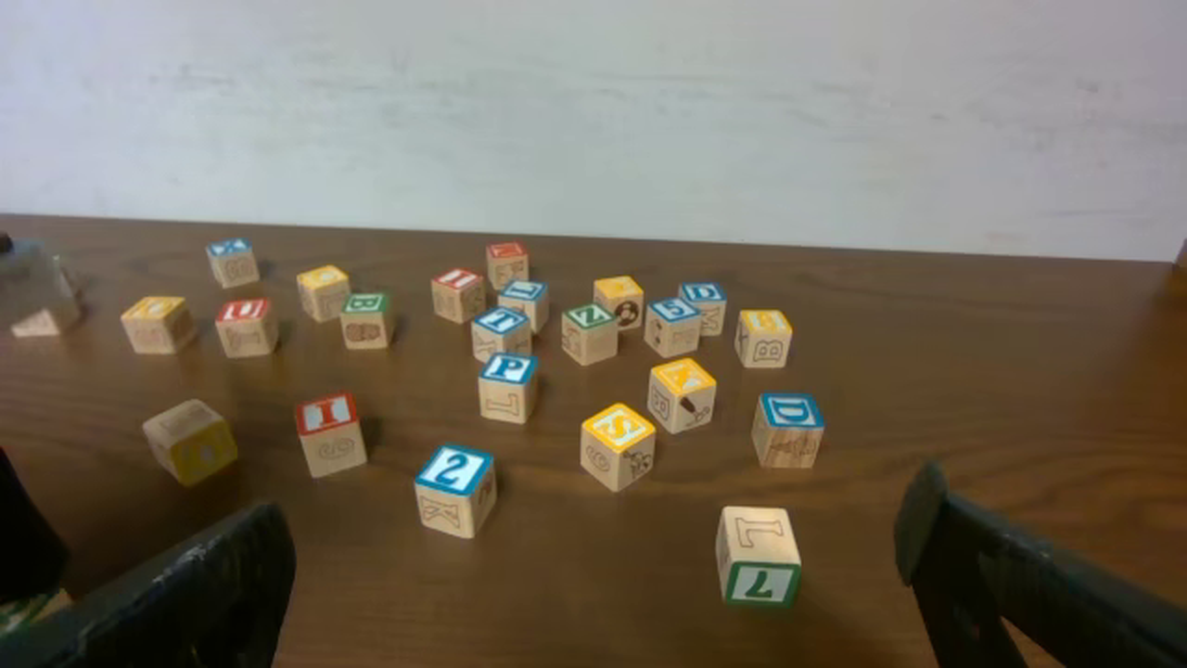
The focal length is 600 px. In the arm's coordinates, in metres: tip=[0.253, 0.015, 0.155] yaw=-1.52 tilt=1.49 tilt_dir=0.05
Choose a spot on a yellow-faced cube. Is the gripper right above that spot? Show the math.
Yellow-faced cube: at (616, 433)
Going straight down, the gripper lands: below the image
Gap right in the image ≈ 0.014 m
Gap up in the image ≈ 0.181 m
Image right, in the arm's axes = (cos(yaw), sin(yaw)) = (cos(-1.52), sin(-1.52)) = (0.051, -0.999)
Image up, in the arm's axes = (-sin(yaw), cos(yaw)) = (0.999, 0.051)
Move = gap right × image right + gap up × image up = 0.014 × (0.051, -0.999) + 0.181 × (0.999, 0.051) = (0.182, -0.005) m
New position = tip + move = (0.253, 0.015) + (0.182, -0.005) = (0.435, 0.010) m
Distance to move = √(0.182² + (-0.005)²) = 0.182 m
Lined up (within 0.02 m)? 0.182 ≥ 0.02, so no
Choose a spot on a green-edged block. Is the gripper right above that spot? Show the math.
Green-edged block: at (765, 583)
Going straight down, the gripper lands: below the image
Gap right in the image ≈ 0.075 m
Gap up in the image ≈ 0.105 m
Image right, in the arm's axes = (cos(yaw), sin(yaw)) = (cos(-1.52), sin(-1.52)) = (0.051, -0.999)
Image up, in the arm's axes = (-sin(yaw), cos(yaw)) = (0.999, 0.051)
Move = gap right × image right + gap up × image up = 0.075 × (0.051, -0.999) + 0.105 × (0.999, 0.051) = (0.109, -0.070) m
New position = tip + move = (0.253, 0.015) + (0.109, -0.070) = (0.362, -0.055) m
Distance to move = √(0.109² + (-0.070)²) = 0.130 m
Lined up (within 0.02 m)? 0.130 ≥ 0.02, so no
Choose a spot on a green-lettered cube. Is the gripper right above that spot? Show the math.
Green-lettered cube: at (755, 539)
Going straight down, the gripper lands: below the image
Gap right in the image ≈ 0.072 m
Gap up in the image ≈ 0.114 m
Image right, in the arm's axes = (cos(yaw), sin(yaw)) = (cos(-1.52), sin(-1.52)) = (0.051, -0.999)
Image up, in the arm's axes = (-sin(yaw), cos(yaw)) = (0.999, 0.051)
Move = gap right × image right + gap up × image up = 0.072 × (0.051, -0.999) + 0.114 × (0.999, 0.051) = (0.118, -0.066) m
New position = tip + move = (0.253, 0.015) + (0.118, -0.066) = (0.371, -0.051) m
Distance to move = √(0.118² + (-0.066)²) = 0.135 m
Lined up (within 0.02 m)? 0.135 ≥ 0.02, so no
